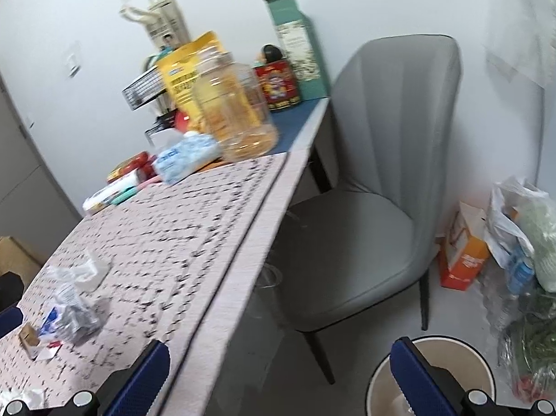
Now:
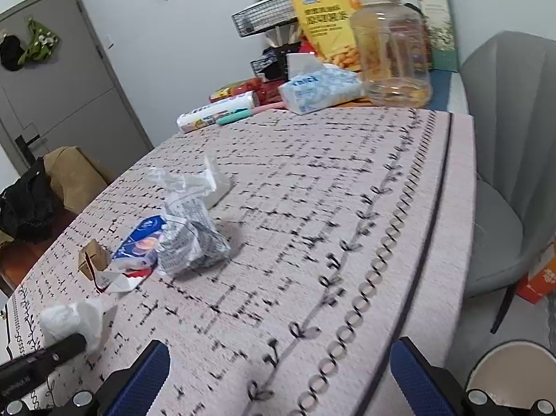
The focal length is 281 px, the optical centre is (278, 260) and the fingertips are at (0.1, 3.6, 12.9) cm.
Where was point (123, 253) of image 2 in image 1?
[43, 332]
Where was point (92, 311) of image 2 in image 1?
[32, 377]
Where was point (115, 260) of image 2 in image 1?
[41, 337]
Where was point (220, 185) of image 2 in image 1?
[100, 269]
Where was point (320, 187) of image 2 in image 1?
[160, 259]
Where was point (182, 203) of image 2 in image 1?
[64, 293]
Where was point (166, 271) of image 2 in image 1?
[64, 341]
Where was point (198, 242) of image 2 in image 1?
[76, 319]
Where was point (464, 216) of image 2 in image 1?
[254, 261]
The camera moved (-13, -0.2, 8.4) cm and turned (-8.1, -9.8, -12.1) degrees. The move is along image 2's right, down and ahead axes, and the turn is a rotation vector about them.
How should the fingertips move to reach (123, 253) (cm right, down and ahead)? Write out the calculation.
In image 1: (43, 332)
Lens distortion: too large to triangulate
Depth by eye ≈ 26.4 cm
Right of the camera ≈ -16.4 cm
Down from the camera ≈ -0.7 cm
From the fingertips = (right, down, depth) - fingertips = (-16.4, -0.7, 26.4) - (0.1, 3.6, 12.9) = (-16.5, -4.3, 13.5) cm
Between the fingers? no
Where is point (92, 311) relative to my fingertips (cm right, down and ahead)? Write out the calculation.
In image 1: (32, 377)
Lens distortion: too large to triangulate
Depth by eye ≈ 21.0 cm
Right of the camera ≈ -16.8 cm
Down from the camera ≈ 4.6 cm
From the fingertips = (right, down, depth) - fingertips = (-16.8, 4.6, 21.0) - (0.1, 3.6, 12.9) = (-16.9, 1.0, 8.1) cm
Between the fingers? no
